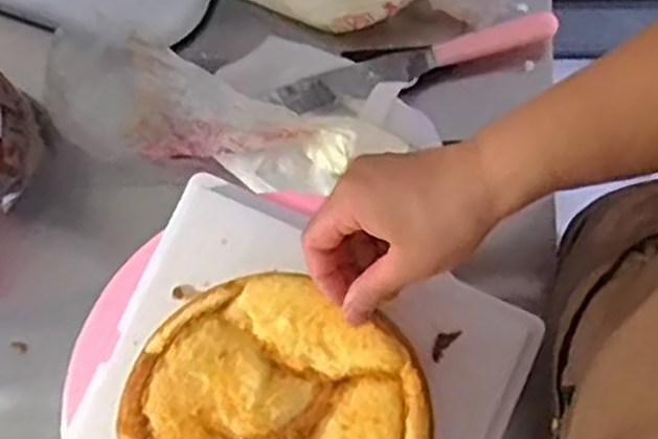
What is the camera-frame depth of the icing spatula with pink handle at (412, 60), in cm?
70.2
